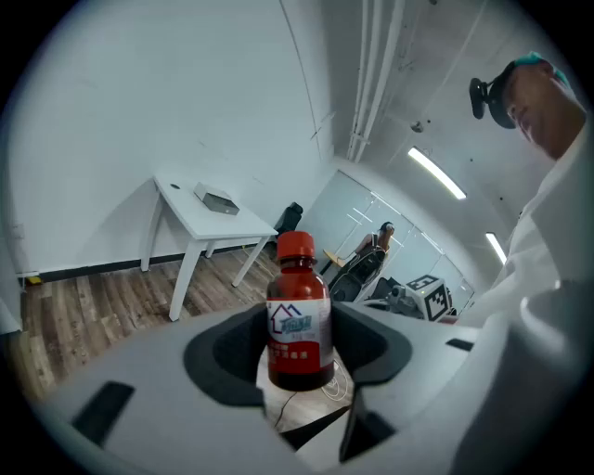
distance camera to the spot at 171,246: 93 centimetres
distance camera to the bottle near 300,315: 8 centimetres
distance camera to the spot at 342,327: 7 centimetres
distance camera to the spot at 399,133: 163 centimetres
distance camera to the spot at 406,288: 20 centimetres
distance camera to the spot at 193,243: 51 centimetres
